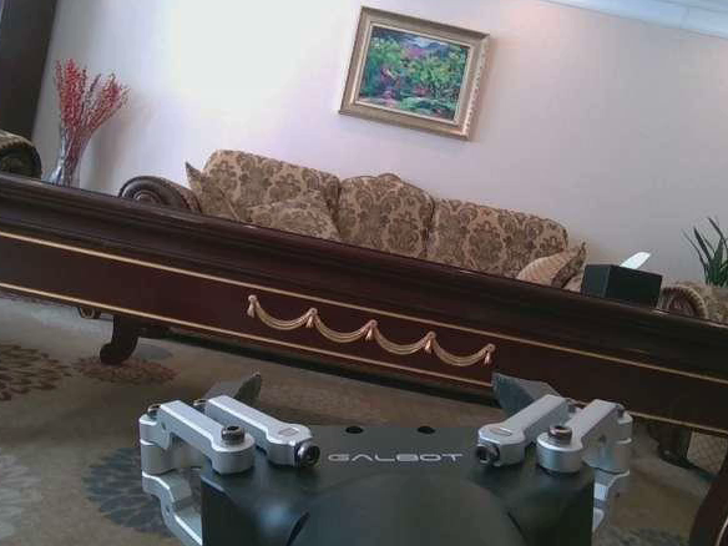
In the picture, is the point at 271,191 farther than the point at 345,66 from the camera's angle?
No

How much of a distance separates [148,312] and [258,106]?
232.2cm

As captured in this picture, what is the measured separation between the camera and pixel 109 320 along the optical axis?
2141 mm

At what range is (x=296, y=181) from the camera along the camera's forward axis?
262.6 centimetres

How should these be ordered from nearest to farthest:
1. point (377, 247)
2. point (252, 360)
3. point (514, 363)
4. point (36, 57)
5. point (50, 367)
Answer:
point (514, 363)
point (50, 367)
point (252, 360)
point (377, 247)
point (36, 57)

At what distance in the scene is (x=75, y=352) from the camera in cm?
158.2

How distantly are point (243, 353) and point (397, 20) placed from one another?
2169 millimetres

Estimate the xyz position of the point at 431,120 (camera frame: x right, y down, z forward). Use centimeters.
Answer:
(40.6, -91.9, 293.5)

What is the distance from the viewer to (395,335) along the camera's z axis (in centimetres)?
88.3

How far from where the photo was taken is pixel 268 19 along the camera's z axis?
114.31 inches

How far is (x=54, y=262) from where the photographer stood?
2.823 ft

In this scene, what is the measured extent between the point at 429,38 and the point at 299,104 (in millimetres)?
874

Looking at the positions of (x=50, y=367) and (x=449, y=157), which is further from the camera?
(x=449, y=157)

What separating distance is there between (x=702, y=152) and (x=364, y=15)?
2.21 m

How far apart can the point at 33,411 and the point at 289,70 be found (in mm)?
2408

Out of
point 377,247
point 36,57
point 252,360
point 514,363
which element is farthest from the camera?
point 36,57

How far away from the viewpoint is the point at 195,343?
2.00 meters

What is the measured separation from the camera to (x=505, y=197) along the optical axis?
2.96m

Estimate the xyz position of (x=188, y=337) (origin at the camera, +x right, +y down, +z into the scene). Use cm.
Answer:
(-72.4, 26.5, 200.0)

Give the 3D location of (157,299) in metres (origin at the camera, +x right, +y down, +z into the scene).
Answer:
(-0.372, 0.048, 0.870)

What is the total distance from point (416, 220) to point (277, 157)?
0.94 m

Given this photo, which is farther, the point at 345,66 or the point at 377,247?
the point at 345,66

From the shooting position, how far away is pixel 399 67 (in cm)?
292.3
